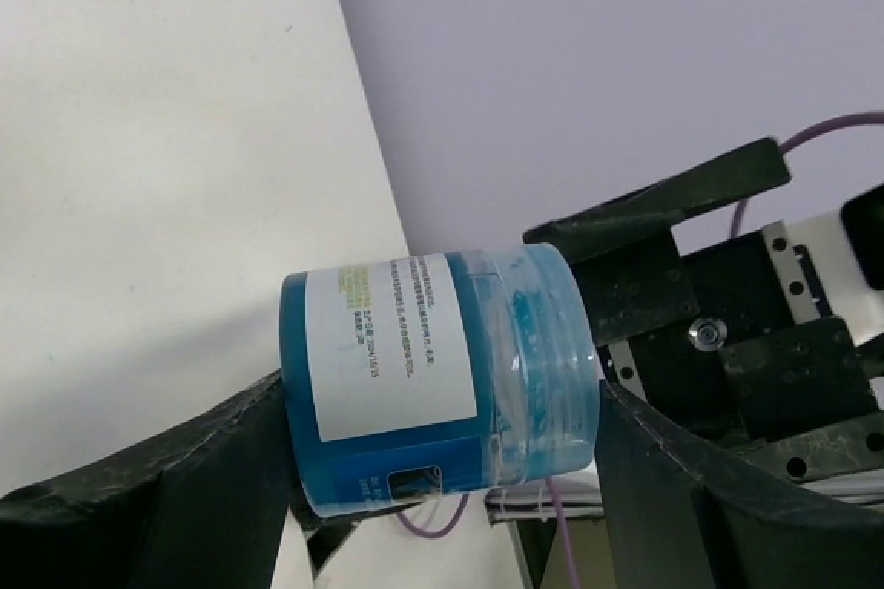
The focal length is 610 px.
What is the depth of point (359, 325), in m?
0.136
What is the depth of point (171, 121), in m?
0.431
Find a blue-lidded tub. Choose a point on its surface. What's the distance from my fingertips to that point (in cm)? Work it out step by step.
Where the fingertips would meet: pixel (448, 390), depth ≈ 14.9 cm
Blue-lidded tub: pixel (439, 375), depth ≈ 13.3 cm
Forward = object depth - fingertip depth = 13.3 - 14.9 = -1.6 cm
Right of the fingertips ≈ -0.1 cm
Down from the fingertips ≈ -0.5 cm
Total distance = sqrt(forward^2 + right^2 + down^2) = sqrt((-1.6)^2 + (-0.1)^2 + (-0.5)^2) = 1.7 cm
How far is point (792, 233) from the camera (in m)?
0.263
